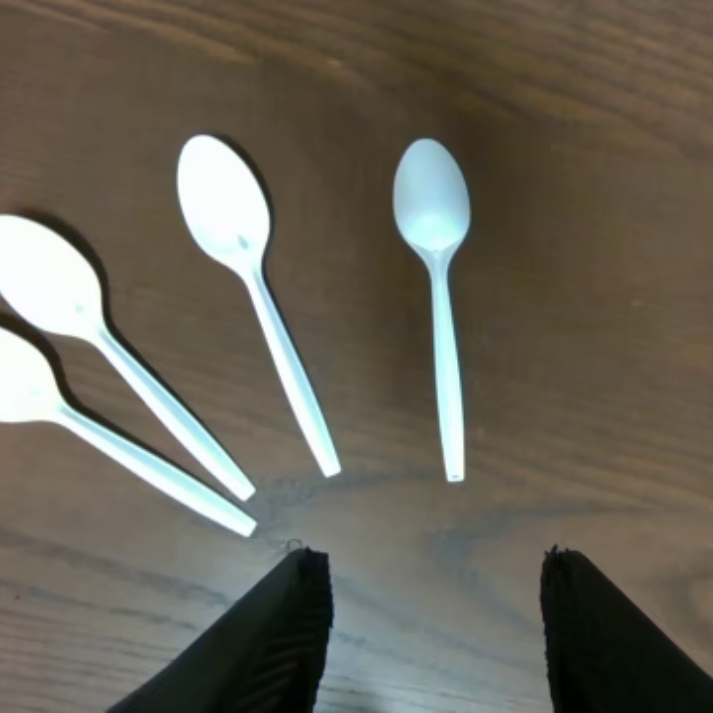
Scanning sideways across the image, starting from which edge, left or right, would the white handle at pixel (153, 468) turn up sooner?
left
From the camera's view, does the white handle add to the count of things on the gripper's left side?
yes
